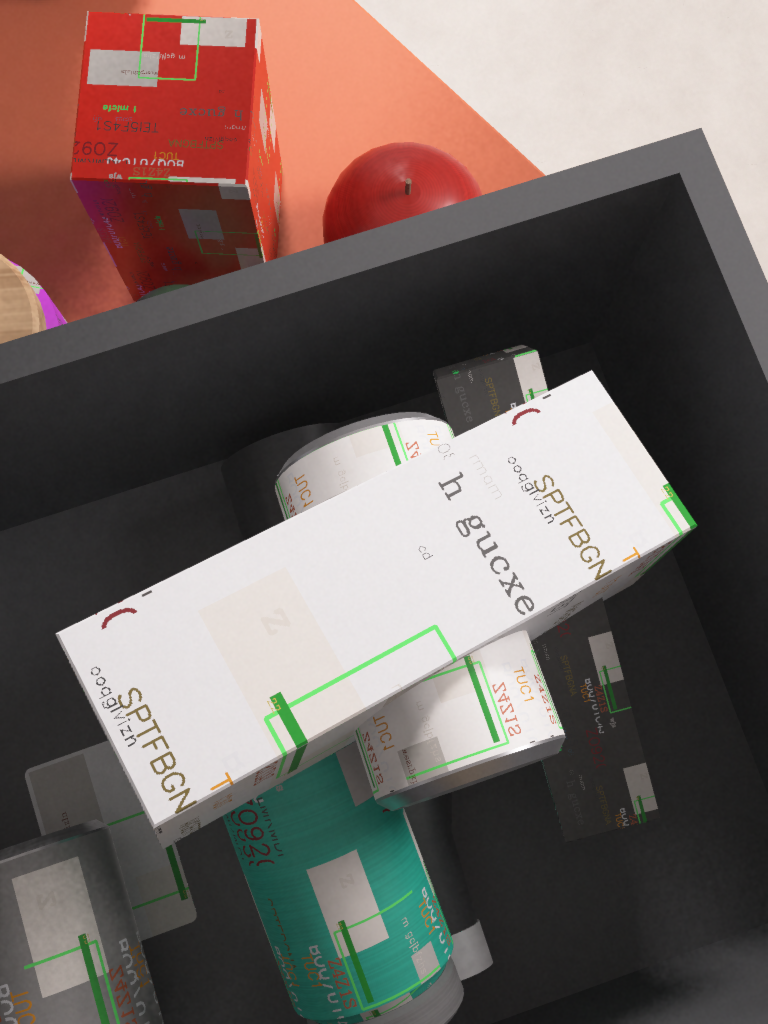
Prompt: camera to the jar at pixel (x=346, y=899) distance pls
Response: Measured from the camera, the jar at pixel (x=346, y=899) is 40.8 centimetres away.

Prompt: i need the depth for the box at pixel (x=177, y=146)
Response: From the viewpoint of this photo, the box at pixel (x=177, y=146) is 45.0 centimetres away.

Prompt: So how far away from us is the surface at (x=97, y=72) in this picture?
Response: The distance from the camera to the surface at (x=97, y=72) is 45.7 centimetres.

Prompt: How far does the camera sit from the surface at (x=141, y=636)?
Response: Measured from the camera, the surface at (x=141, y=636) is 34.9 centimetres away.

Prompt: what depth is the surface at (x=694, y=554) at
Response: The surface at (x=694, y=554) has a depth from the camera of 51.3 centimetres.

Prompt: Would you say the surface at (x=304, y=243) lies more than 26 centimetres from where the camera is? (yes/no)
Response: yes

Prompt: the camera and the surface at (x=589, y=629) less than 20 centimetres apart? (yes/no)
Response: no

